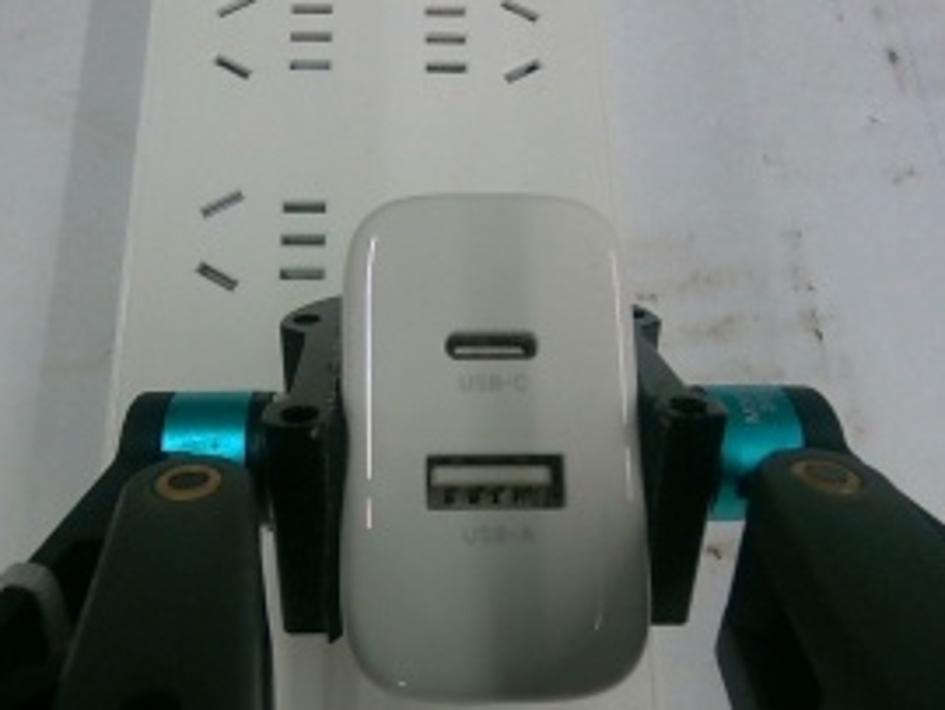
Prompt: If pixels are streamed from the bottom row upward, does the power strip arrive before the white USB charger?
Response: No.

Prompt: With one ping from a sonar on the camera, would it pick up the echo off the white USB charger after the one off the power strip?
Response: No.

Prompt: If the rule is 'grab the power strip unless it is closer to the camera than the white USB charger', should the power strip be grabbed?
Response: Yes.

